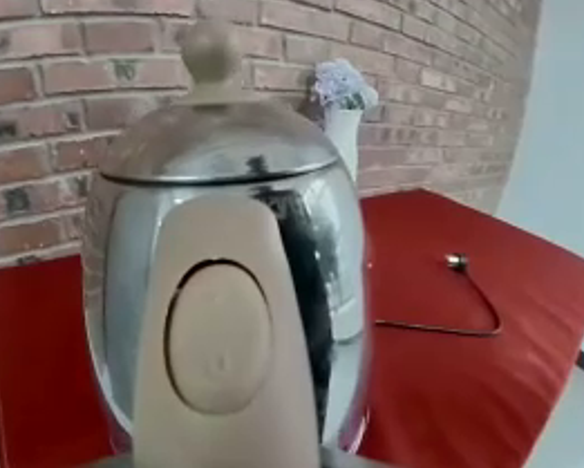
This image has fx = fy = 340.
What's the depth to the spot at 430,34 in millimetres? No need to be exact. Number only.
912
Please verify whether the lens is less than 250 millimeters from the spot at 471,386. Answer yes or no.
No.
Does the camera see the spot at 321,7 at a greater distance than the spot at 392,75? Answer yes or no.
No.
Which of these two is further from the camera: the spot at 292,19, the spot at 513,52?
spot at 513,52
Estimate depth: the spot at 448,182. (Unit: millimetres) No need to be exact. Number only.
1292
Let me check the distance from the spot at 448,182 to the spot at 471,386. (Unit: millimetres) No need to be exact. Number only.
1087
